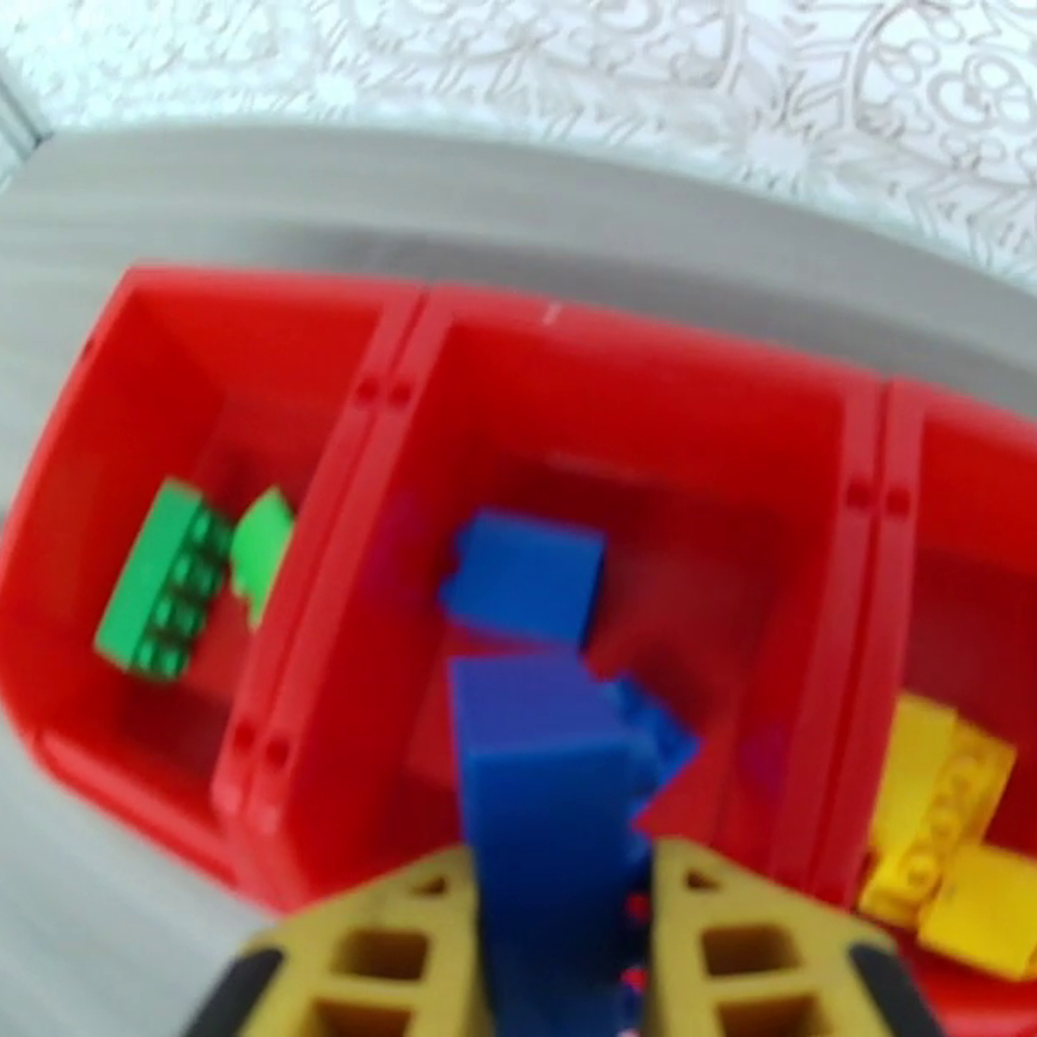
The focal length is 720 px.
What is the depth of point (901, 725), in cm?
17.5
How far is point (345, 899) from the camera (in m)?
0.071
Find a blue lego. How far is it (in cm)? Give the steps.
Position in the image: (526, 577)
Endpoints: (460, 564), (593, 593)
Size in pixels = sqrt((593 - 460)^2 + (593 - 564)^2) = 136 px
True size ≈ 3.8 cm
Depth = focal length * true size / size in pixels = 720 * 3.8 / 136 = 20.1 cm
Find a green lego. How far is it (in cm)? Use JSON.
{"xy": [166, 589], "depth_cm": 20.9}
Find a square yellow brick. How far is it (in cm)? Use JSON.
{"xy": [1000, 909], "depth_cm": 14.7}
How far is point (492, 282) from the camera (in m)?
0.275
